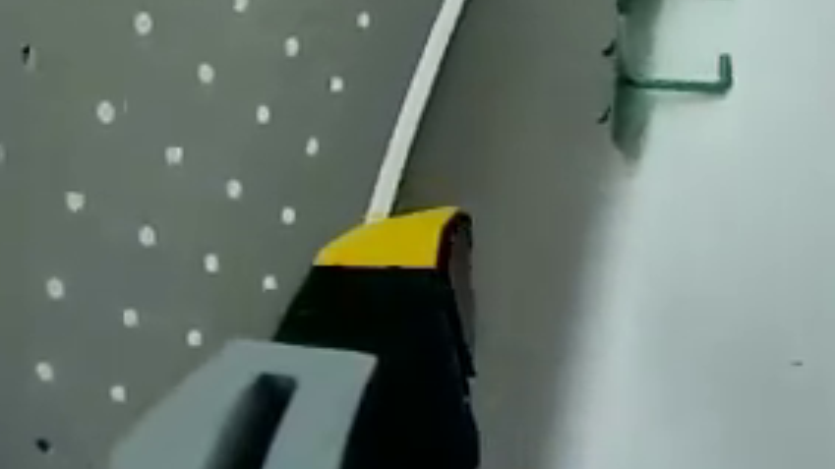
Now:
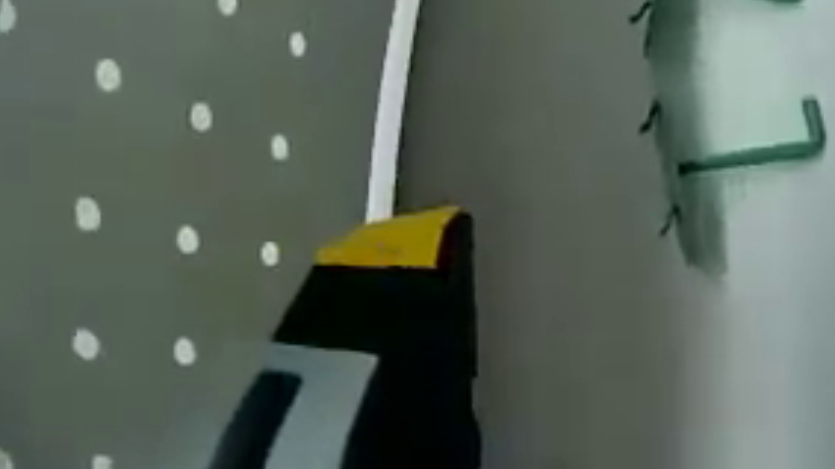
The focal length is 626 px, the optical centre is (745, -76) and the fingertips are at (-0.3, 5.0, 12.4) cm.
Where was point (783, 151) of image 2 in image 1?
[698, 85]
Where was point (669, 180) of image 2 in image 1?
[613, 88]
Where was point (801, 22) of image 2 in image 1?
[733, 6]
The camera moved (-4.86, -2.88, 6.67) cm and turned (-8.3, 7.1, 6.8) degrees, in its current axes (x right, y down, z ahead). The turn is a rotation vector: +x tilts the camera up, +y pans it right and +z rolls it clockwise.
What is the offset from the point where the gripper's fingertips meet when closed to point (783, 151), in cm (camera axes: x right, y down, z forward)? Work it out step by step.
In image 1: (698, 85)
Lens distortion: small
Corrected for the turn = (698, 85) rotated by (8.3, -7.1, -6.8) degrees = (635, 2)
Shift in y = 2 - 151 = -149 px
Pixels from centre = 2 - (-76) = 78 px
Depth = (focal length × move down - pixels from centre × move ahead) / shift = (626 × (-2.88) - 78 × 6.67) / (-149) = (-1802.88 - 520.26) / (-149) = -2323.14 / (-149) = 15.6 cm
Right of the camera ≈ 1.0 cm
Down from the camera ≈ 6.0 cm
From the fingertips = (right, down, depth) - fingertips = (1.0, 6.0, 15.6) - (-0.3, 5.0, 12.4) = (1.3, 1.0, 3.2) cm
Would the fingertips close on that exact spot? no
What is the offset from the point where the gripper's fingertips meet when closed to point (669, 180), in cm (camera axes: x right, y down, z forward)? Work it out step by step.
In image 1: (613, 88)
Lens distortion: large, but it mostly cancels out here
Corrected for the turn = (613, 88) rotated by (8.3, -7.1, -6.8) degrees = (550, 17)
Shift in y = 17 - 180 = -163 px
Pixels from centre = 17 - (-76) = 93 px
Depth = (focal length × move down - pixels from centre × move ahead) / shift = (626 × (-2.88) - 93 × 6.67) / (-163) = (-1802.88 - 620.31) / (-163) = -2423.19 / (-163) = 14.9 cm
Right of the camera ≈ -1.9 cm
Down from the camera ≈ 6.5 cm
From the fingertips = (right, down, depth) - fingertips = (-1.9, 6.5, 14.9) - (-0.3, 5.0, 12.4) = (-1.6, 1.5, 2.5) cm
Would the fingertips close on that exact spot? no
